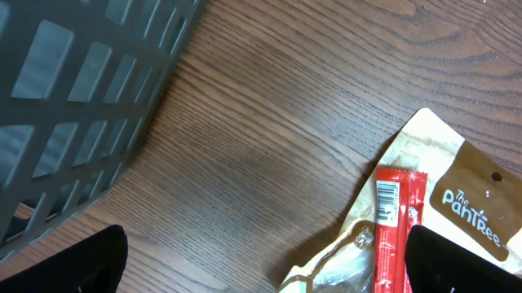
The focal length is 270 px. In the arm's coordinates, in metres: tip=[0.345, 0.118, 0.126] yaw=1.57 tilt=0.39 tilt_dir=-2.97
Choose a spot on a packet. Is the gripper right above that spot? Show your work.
Packet: pixel (471, 210)
Where the gripper would land: (271, 176)
Error right in the image ~ 0.152 m
Error up in the image ~ -0.019 m
Image right, in the arm's axes = (cos(yaw), sin(yaw)) = (cos(1.57), sin(1.57)) = (0.001, 1.000)
Image up, in the arm's axes = (-sin(yaw), cos(yaw)) = (-1.000, 0.001)
Move = error right * image right + error up * image up = 0.152 * (0.001, 1.000) + (-0.019) * (-1.000, 0.001) = (0.019, 0.152) m
New position = tip + move = (0.345, 0.118) + (0.019, 0.152) = (0.364, 0.270) m
Distance to move = sqrt(0.019**2 + 0.152**2) = 0.153 m
Lined up (within 0.02 m)? 0.153 >= 0.02, so no
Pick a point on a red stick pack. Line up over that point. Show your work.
Red stick pack: pixel (401, 184)
Where the gripper would land: (271, 176)
Error right in the image ~ 0.097 m
Error up in the image ~ 0.001 m
Image right, in the arm's axes = (cos(yaw), sin(yaw)) = (cos(1.57), sin(1.57)) = (0.001, 1.000)
Image up, in the arm's axes = (-sin(yaw), cos(yaw)) = (-1.000, 0.001)
Move = error right * image right + error up * image up = 0.097 * (0.001, 1.000) + 0.001 * (-1.000, 0.001) = (-0.001, 0.097) m
New position = tip + move = (0.345, 0.118) + (-0.001, 0.097) = (0.344, 0.215) m
Distance to move = sqrt((-0.001)**2 + 0.097**2) = 0.097 m
Lined up to begin with (within 0.02 m)? 0.097 >= 0.02, so no
